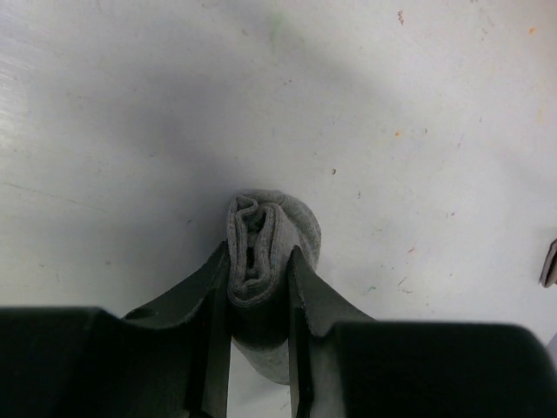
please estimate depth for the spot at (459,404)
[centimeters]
2.9 centimeters
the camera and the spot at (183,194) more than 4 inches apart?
Yes
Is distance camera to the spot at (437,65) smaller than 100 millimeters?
No
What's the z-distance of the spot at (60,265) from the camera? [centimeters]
12.8 centimeters
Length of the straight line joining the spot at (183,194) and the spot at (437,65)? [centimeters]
14.4 centimeters
